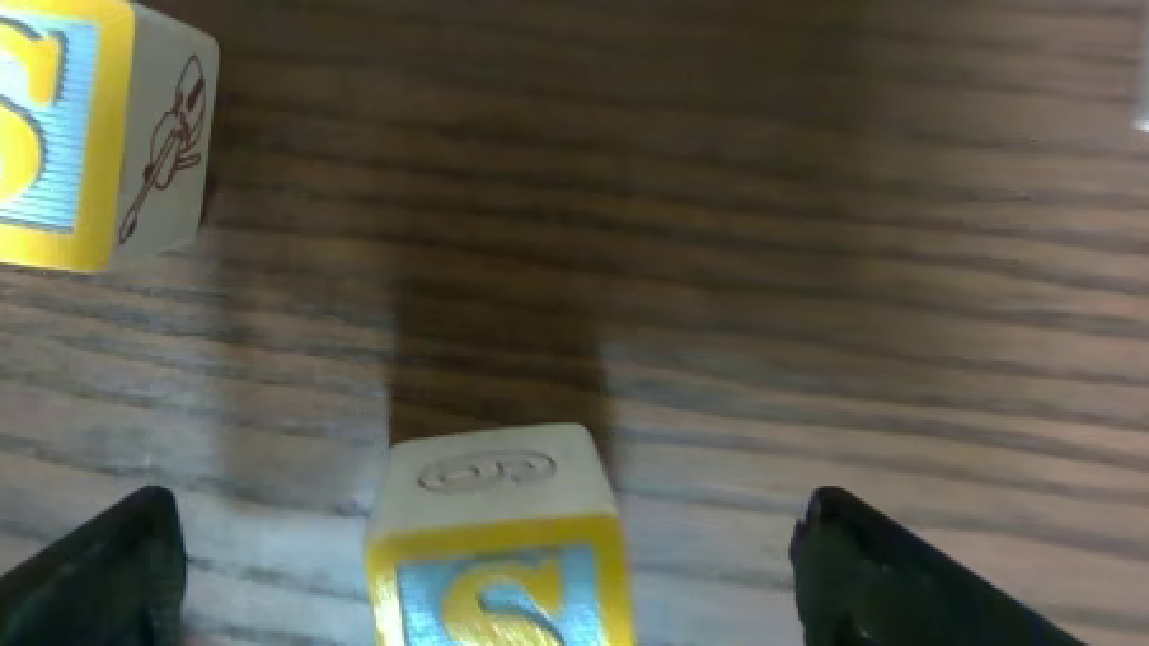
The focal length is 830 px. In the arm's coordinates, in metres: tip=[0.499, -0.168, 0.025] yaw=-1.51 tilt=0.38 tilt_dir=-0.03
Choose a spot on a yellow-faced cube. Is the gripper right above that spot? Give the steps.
Yellow-faced cube: at (494, 535)
Going straight down, the gripper lands at: (472, 537)
Error right in the image ≈ 0.002 m
Error up in the image ≈ 0.002 m
Image right, in the arm's axes = (cos(yaw), sin(yaw)) = (cos(-1.51), sin(-1.51)) = (0.061, -0.998)
Image up, in the arm's axes = (-sin(yaw), cos(yaw)) = (0.998, 0.061)
Move = error right × image right + error up × image up = 0.002 × (0.061, -0.998) + 0.002 × (0.998, 0.061) = (0.002, -0.002) m
Target = tip + move = (0.499, -0.168) + (0.002, -0.002) = (0.501, -0.170) m
Length of the move = √(0.002² + (-0.002)²) = 0.003 m
Lined up (within 0.02 m)? 0.003 < 0.02, so yes
